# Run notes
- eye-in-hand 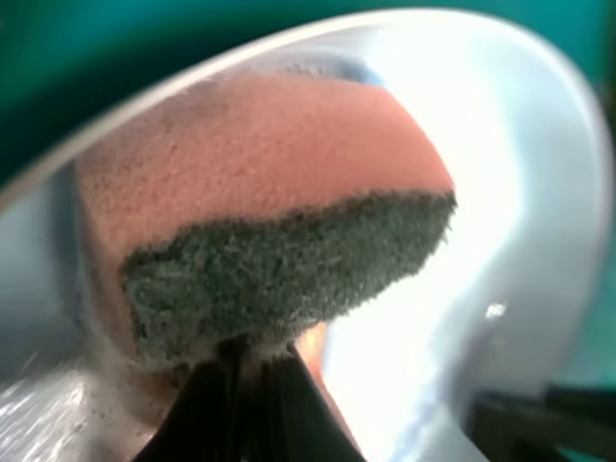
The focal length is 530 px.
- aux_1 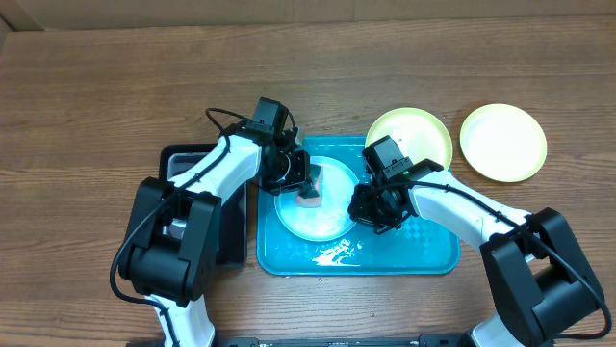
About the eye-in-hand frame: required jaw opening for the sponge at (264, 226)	45 millimetres
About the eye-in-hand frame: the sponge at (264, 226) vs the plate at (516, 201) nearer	The sponge
